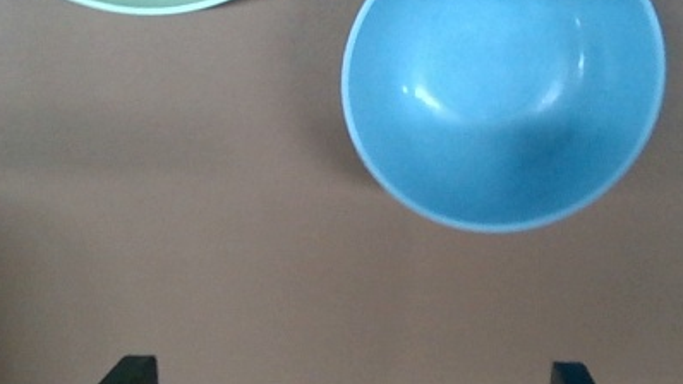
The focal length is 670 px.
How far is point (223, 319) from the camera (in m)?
0.387
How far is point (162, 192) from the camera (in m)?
0.359
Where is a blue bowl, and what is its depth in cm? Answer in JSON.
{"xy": [503, 69], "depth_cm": 32.4}
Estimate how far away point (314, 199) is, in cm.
36.0
